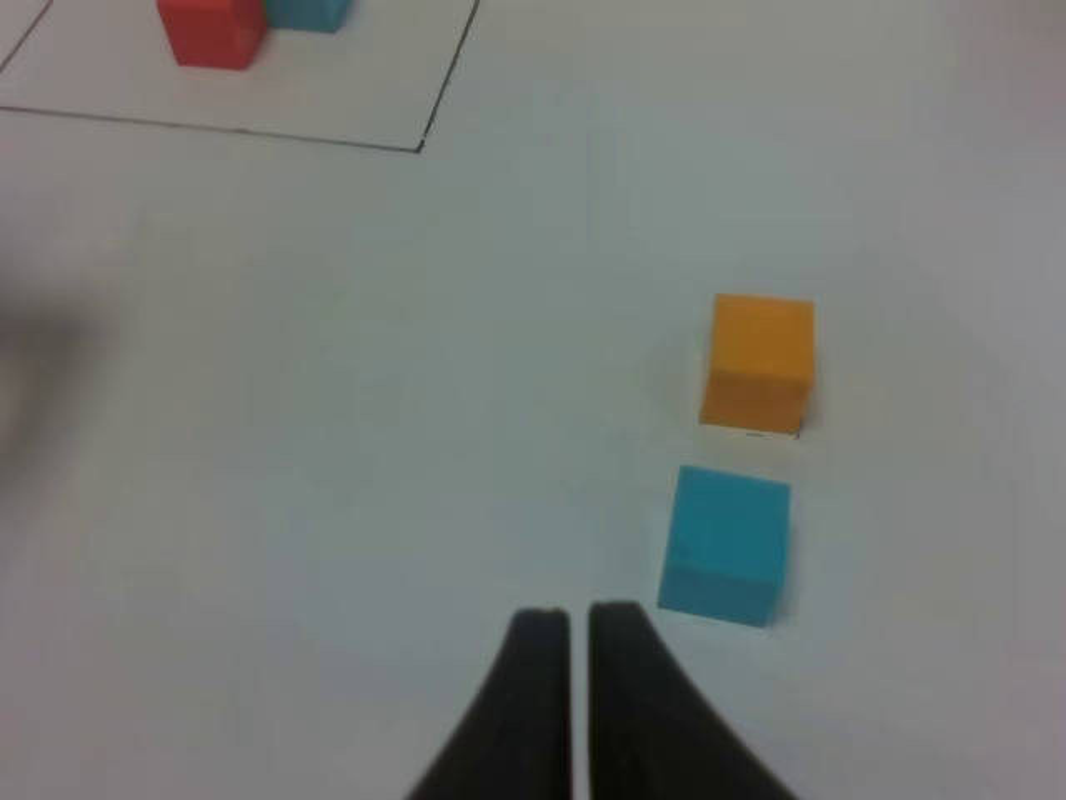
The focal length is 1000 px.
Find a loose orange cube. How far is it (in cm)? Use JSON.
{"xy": [762, 357], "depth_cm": 39.6}
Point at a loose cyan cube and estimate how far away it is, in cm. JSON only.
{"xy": [725, 544], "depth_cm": 35.2}
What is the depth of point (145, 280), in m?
0.471
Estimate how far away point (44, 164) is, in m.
0.517
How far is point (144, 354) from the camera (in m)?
0.446
